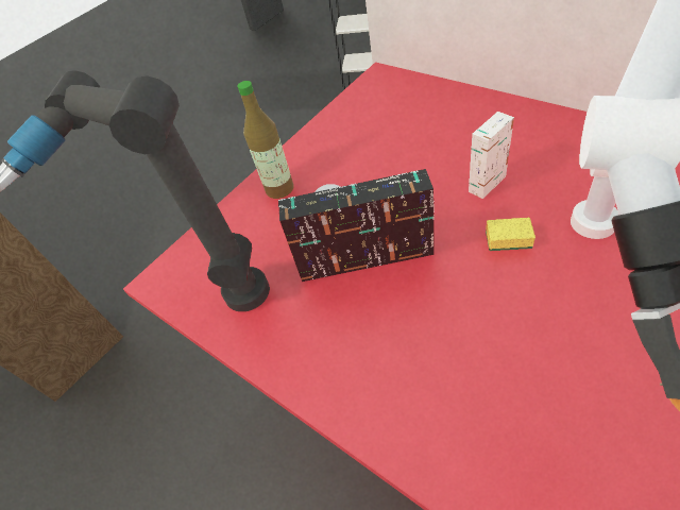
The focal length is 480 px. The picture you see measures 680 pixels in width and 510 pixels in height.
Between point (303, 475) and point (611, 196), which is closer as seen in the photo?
point (611, 196)

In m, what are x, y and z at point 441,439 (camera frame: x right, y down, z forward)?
(0.168, 0.305, 0.799)

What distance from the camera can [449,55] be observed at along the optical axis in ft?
4.570

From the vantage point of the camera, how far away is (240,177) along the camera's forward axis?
2.653 meters

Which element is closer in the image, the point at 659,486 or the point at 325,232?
the point at 659,486

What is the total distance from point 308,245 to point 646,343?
64.3cm

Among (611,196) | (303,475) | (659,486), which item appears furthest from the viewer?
(303,475)

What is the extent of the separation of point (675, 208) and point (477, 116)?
3.183 ft

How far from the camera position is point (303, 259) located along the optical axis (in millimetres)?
996

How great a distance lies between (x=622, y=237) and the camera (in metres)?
0.445

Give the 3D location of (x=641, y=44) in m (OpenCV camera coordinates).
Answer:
(0.282, -0.197, 0.453)

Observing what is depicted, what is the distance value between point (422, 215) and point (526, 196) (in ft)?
1.046

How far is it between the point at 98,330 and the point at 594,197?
1.851 metres

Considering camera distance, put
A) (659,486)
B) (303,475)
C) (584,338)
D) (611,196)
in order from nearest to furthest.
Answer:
1. (659,486)
2. (584,338)
3. (611,196)
4. (303,475)

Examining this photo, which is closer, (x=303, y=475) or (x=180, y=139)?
(x=180, y=139)

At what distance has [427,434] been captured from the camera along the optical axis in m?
0.808

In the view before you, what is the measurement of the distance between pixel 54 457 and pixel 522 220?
1831mm

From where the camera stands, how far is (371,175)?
1.233 m

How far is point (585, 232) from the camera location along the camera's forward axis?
0.996 m

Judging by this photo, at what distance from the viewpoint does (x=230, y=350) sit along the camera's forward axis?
0.971 m

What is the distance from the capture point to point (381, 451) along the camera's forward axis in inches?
31.57

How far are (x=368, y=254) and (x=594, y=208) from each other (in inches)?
18.15

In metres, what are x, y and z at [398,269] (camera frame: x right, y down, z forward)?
(0.126, 0.031, 1.033)
